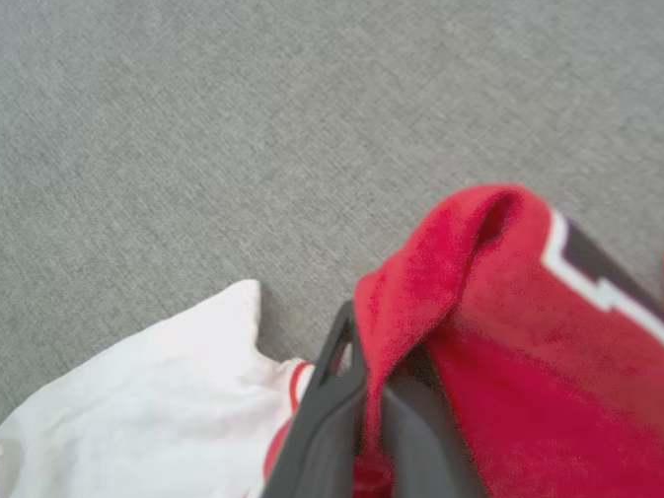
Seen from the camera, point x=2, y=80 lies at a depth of 25.3 centimeters.
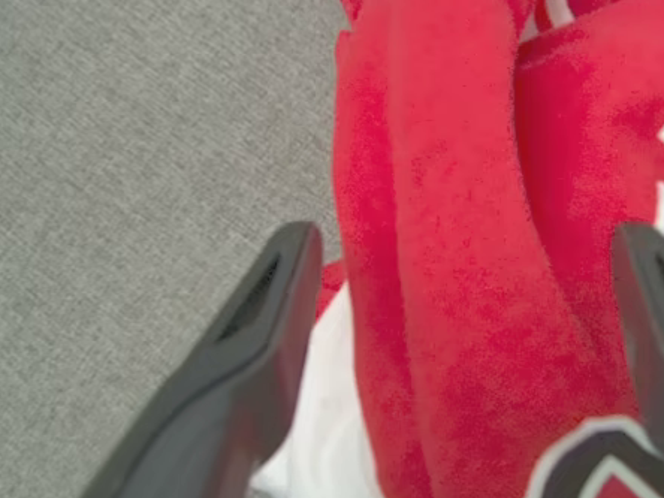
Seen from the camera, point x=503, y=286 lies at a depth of 9.5 centimeters.
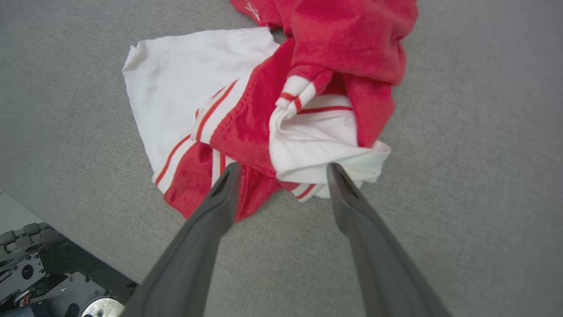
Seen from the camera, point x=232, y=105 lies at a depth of 13.5 centimeters.
